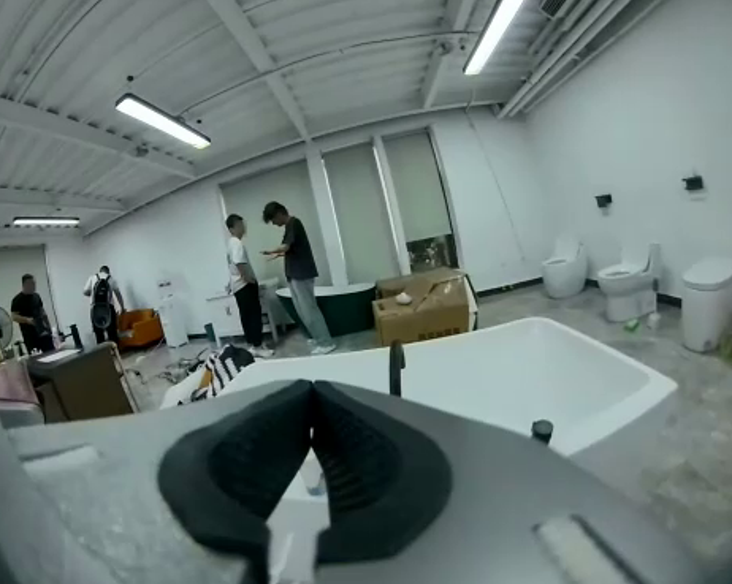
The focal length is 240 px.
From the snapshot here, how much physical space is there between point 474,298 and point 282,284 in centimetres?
271.0

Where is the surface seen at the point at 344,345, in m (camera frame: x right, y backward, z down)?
(-0.231, -2.728, 0.614)

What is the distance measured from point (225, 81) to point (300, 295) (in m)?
2.31

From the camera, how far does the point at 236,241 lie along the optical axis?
8.057 feet

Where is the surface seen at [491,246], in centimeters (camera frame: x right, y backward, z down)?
(184.1, -337.5, -62.2)

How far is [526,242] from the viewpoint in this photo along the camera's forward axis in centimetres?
334.5

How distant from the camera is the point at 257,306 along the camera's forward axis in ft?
8.78

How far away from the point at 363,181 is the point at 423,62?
1786 millimetres

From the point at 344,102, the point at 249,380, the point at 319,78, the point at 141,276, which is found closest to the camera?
the point at 249,380

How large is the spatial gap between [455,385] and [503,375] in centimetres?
18.3

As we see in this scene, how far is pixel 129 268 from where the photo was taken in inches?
131.13

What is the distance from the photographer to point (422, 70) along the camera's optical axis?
2.19 metres

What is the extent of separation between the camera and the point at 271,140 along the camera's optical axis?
9.323ft

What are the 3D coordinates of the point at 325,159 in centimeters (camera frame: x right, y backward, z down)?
(-56.0, -329.6, -203.1)

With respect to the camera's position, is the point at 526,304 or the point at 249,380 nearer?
the point at 249,380

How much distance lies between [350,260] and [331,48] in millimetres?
2693

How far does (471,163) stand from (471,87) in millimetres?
1108

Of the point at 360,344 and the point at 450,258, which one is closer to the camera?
the point at 360,344

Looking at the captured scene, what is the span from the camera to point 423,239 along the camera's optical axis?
3534mm

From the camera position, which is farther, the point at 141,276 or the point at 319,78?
the point at 141,276

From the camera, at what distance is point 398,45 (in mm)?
1696

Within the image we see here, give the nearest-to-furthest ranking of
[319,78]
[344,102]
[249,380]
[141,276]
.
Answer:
[249,380] → [319,78] → [344,102] → [141,276]

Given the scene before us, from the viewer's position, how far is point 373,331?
118.85 inches
